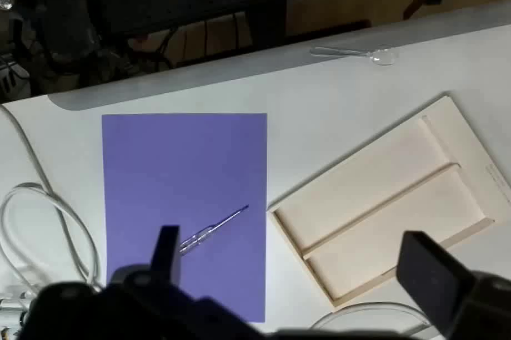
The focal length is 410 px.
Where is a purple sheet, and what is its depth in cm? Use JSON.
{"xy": [184, 158], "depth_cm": 62.9}
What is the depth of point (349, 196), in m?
0.596
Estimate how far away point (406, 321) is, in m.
0.607
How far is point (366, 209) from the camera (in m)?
0.595
